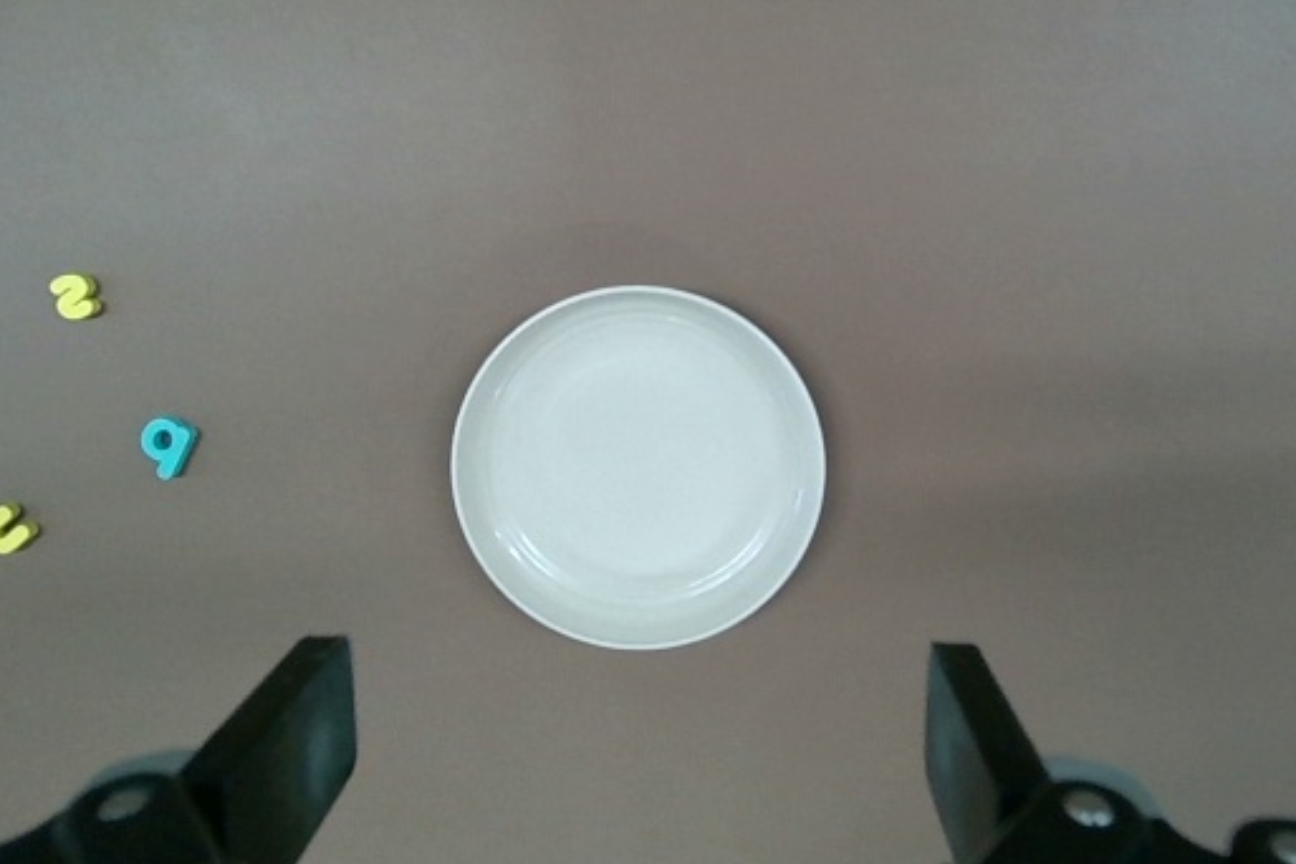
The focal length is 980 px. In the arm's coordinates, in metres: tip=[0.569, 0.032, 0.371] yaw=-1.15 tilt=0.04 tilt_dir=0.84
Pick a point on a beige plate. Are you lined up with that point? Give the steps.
Beige plate: at (640, 471)
Where the gripper would land: (697, 364)
Offset right in the image ≈ -0.033 m
Offset up in the image ≈ -0.060 m
Image right, in the arm's axes = (cos(yaw), sin(yaw)) = (cos(-1.15), sin(-1.15)) = (0.408, -0.913)
Image up, in the arm's axes = (-sin(yaw), cos(yaw)) = (0.913, 0.408)
Move = offset right * image right + offset up * image up = -0.033 * (0.408, -0.913) + (-0.060) * (0.913, 0.408) = (-0.068, 0.006) m
Target = tip + move = (0.569, 0.032) + (-0.068, 0.006) = (0.501, 0.038) m
Length of the move = sqrt((-0.068)^2 + 0.006^2) = 0.068 m
Lined up (within 0.02 m)? 0.068 >= 0.02, so no
